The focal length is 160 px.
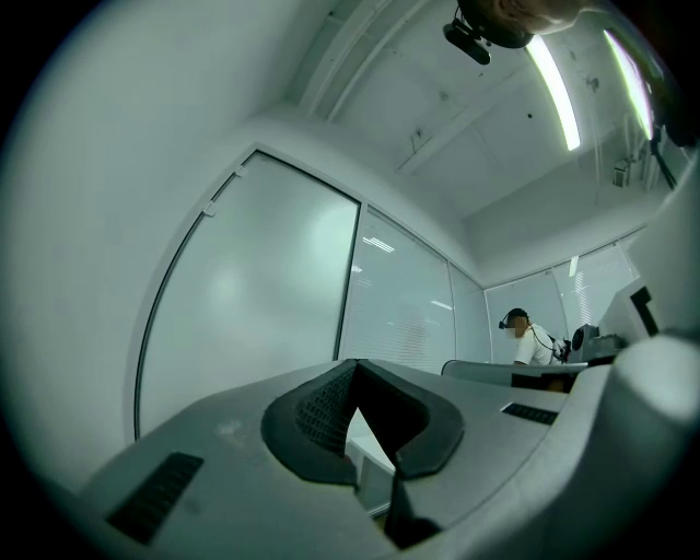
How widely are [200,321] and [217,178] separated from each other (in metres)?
0.792

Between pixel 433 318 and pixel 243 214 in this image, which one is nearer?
pixel 243 214

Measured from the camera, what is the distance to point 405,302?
48.98 inches

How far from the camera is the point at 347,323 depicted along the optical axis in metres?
0.911

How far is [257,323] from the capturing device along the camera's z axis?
0.694m

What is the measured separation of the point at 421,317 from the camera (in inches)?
51.38

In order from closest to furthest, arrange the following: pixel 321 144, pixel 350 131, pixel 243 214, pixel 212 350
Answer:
pixel 212 350, pixel 243 214, pixel 321 144, pixel 350 131

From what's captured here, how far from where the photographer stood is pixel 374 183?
1.498 meters

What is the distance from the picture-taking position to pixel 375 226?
51.75 inches

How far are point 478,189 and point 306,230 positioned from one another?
3035 mm

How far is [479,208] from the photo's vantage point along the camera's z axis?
259.7cm

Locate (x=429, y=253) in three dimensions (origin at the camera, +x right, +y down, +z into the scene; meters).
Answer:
(0.824, -0.281, 1.680)

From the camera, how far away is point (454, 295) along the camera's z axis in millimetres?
1724

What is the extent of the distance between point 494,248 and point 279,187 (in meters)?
3.317

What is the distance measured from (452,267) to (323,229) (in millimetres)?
1689

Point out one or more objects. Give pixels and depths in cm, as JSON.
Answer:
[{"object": "door", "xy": [261, 295], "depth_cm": 74.0}]

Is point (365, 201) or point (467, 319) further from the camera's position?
point (467, 319)

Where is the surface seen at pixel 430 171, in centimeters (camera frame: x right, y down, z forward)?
(118.2, -165.2, 212.7)
